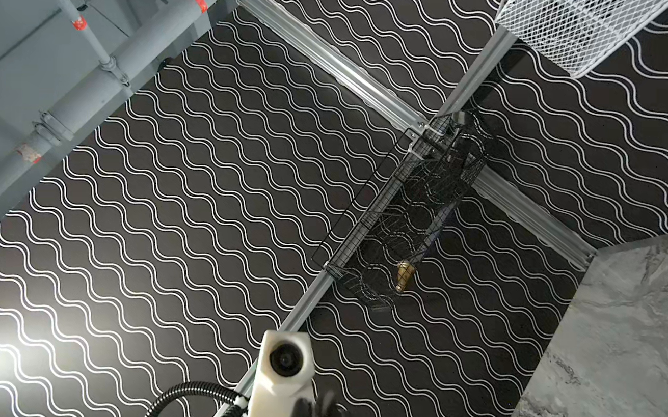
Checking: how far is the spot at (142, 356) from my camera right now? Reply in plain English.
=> It's about 58.5 cm away.
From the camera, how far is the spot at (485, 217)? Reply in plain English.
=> Maybe 76.2 cm.
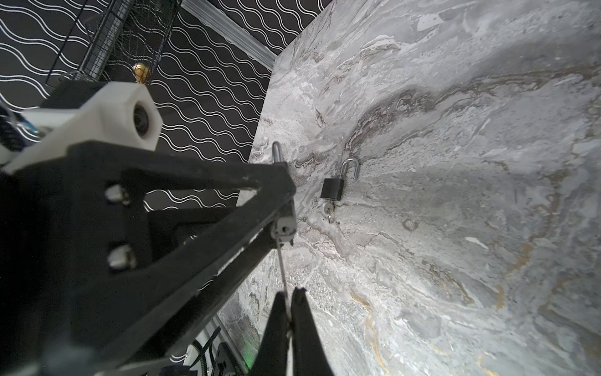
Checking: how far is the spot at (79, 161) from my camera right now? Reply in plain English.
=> It's about 6.7 cm away.
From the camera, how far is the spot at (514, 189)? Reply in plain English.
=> Maybe 15.5 cm.
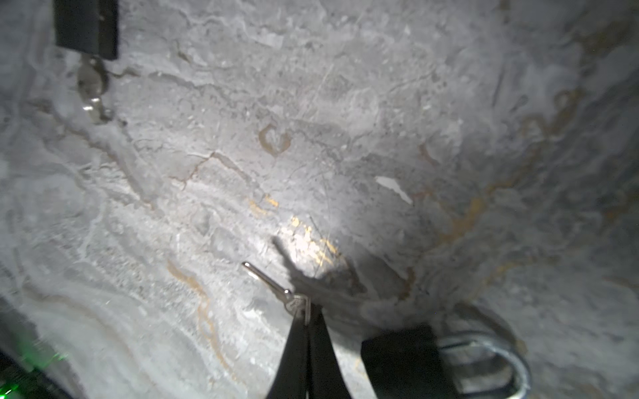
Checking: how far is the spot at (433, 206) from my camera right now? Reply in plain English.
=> It's about 7.8 cm away.
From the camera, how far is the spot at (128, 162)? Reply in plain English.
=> Maybe 12.4 cm.
